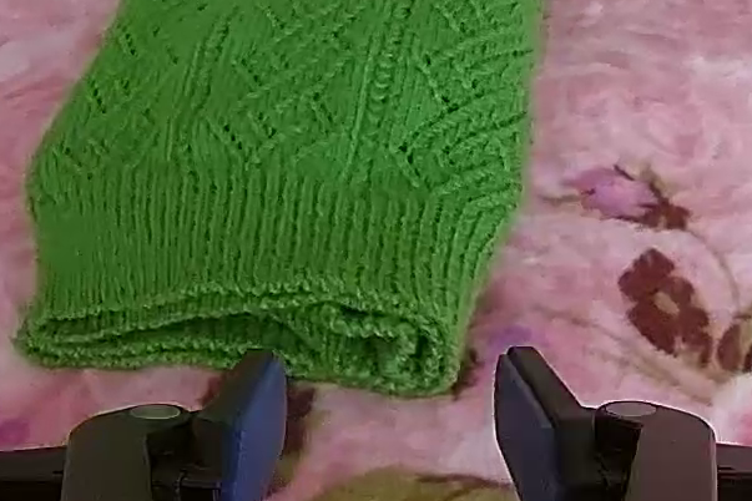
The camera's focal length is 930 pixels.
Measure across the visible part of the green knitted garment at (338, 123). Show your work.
True size ≈ 18.4 cm
Opposite edges: (68, 100), (526, 139)
Size in the image = sqrt((526 - 68)^2 + (139 - 100)^2) = 460 px
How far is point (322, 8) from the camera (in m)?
0.378
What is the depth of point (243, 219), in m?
0.298
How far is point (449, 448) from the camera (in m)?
0.271
